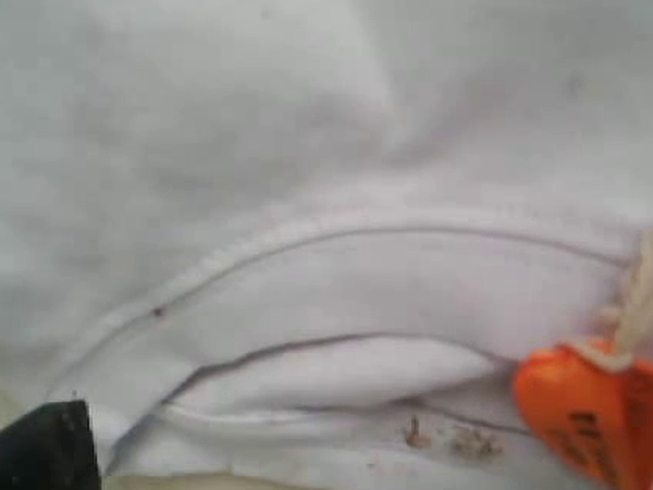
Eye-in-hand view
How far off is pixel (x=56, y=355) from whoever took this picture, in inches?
6 inches.
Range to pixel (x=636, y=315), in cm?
10 centimetres.
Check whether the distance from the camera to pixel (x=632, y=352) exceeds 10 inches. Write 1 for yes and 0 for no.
0
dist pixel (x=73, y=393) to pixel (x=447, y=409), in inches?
3 inches.
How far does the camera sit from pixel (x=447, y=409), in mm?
132 millimetres.
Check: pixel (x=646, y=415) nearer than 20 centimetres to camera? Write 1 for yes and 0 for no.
1
